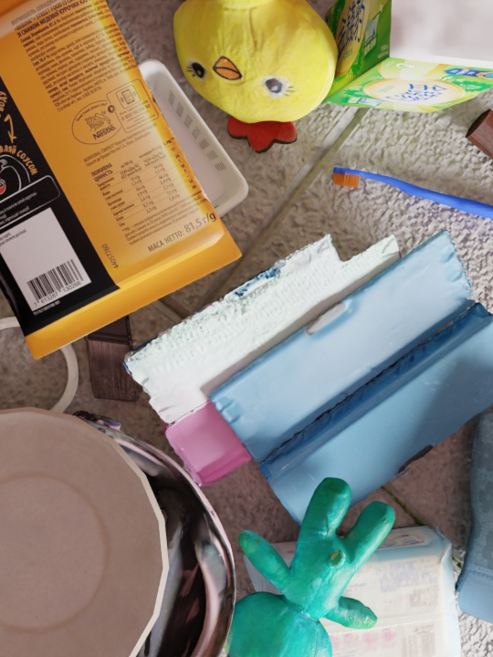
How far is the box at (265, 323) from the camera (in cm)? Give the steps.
Edges: (149, 403), (399, 248)
Actual size ≈ 23.1 cm
Size in pixels = √((399 - 149)² + (403 - 248)²) = 294 px
Focal length ≈ 840 px
Depth = focal length · actual size / size in pixels = 840 · 23.1 / 294 = 66.0 cm
